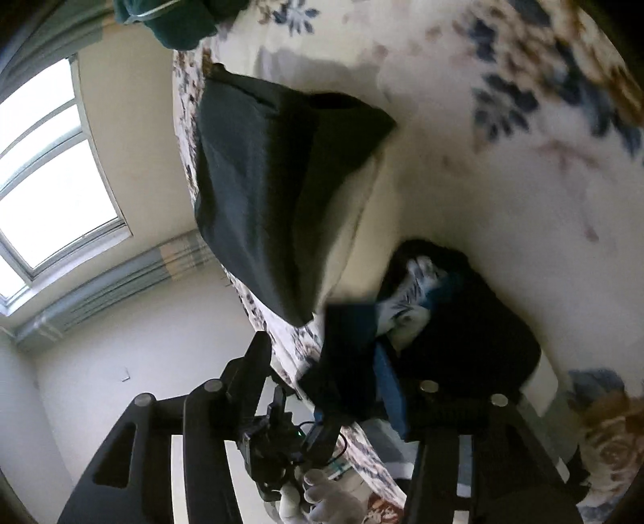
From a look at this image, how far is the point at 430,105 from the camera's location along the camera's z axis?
0.225ft

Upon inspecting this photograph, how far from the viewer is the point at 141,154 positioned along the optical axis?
2.976ft

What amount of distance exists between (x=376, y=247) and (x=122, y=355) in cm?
204.2

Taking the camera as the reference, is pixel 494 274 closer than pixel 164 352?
Yes

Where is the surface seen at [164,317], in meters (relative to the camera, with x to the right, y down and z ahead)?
(-1.149, 0.313, 1.624)

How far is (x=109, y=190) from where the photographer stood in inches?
36.76

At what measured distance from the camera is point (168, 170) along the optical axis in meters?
1.089

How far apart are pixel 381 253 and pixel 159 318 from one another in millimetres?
1954

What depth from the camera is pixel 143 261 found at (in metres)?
1.408

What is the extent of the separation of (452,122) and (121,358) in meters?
2.105

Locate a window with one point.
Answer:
(48, 181)

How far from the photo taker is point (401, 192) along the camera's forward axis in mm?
101

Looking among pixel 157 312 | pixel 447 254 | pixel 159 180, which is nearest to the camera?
pixel 447 254

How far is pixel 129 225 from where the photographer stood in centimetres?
121.1

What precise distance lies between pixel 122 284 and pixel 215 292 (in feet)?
2.439

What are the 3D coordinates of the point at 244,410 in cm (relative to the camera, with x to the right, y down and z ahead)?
(-2.4, 4.6, 7.4)

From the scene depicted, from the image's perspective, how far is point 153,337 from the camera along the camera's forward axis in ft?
5.019

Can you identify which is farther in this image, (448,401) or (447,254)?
(447,254)
